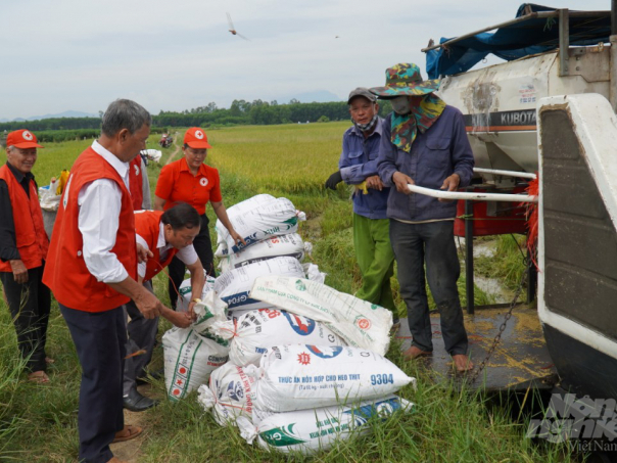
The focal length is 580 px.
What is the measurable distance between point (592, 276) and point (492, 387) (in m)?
0.95

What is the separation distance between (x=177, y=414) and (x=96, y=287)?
1.00 m

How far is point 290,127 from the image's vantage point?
192 ft

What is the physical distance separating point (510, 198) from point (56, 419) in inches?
103

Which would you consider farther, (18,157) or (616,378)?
(18,157)

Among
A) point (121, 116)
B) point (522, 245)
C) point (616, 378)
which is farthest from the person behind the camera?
point (522, 245)

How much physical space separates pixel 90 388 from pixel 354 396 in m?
1.23

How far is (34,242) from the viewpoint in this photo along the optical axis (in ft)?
12.8

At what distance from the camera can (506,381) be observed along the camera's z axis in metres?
2.98

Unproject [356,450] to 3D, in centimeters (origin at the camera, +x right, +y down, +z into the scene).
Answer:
(21, 98, 259)

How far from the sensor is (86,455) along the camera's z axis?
8.90 ft

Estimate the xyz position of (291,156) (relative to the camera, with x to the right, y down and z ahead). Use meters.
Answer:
(-0.50, -2.21, 17.20)

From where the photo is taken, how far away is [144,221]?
3365 millimetres

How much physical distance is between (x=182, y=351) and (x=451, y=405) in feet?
5.04

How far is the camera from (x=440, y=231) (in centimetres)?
328

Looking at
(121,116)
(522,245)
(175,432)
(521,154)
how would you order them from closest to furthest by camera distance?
(121,116) < (175,432) < (521,154) < (522,245)

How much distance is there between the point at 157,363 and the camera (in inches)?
160

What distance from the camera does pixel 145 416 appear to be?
11.1 feet

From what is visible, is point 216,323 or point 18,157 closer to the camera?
point 216,323

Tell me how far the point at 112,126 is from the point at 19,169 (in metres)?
1.72

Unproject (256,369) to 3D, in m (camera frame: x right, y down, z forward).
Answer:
(-0.26, 0.70, 2.96)

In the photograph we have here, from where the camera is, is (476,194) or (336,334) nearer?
(476,194)

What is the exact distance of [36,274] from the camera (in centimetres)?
401
